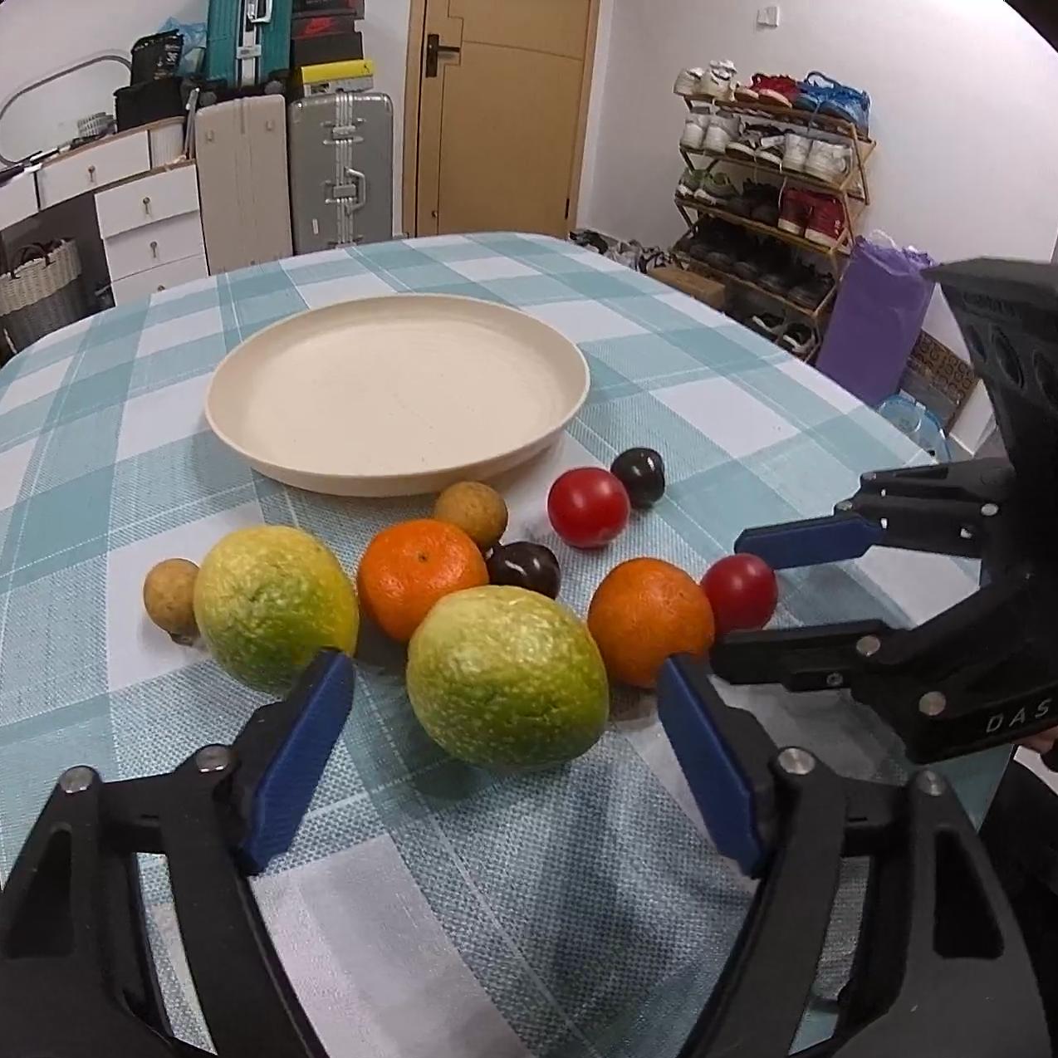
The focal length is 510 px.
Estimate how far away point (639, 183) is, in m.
2.078
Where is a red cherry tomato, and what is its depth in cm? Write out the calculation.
Pixel: (589, 507)
Edges: (547, 508), (629, 508)
Apparent size = 629 - 547 = 82 px
Real size ≈ 3.5 cm
Distance from the camera = focal length · real size / apparent size = 510 · 3.5 / 82 = 21.8 cm
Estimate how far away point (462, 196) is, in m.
2.133
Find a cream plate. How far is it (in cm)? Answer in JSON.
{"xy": [385, 395], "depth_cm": 28.4}
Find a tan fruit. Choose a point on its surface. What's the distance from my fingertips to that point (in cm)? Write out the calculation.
Where the fingertips would meet: at (502, 653), depth ≈ 13.1 cm
Tan fruit: at (468, 504), depth ≈ 19.9 cm
Forward = object depth - fingertip depth = 19.9 - 13.1 = 6.8 cm
Right of the fingertips ≈ -1.3 cm
Down from the fingertips ≈ -4.1 cm
Straight-line distance = √(forward² + right² + down²) = √(6.8² + (-1.3)² + (-4.1)²) = 8.0 cm
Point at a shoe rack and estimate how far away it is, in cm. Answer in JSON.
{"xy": [851, 193], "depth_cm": 119.7}
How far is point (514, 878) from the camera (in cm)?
12.0
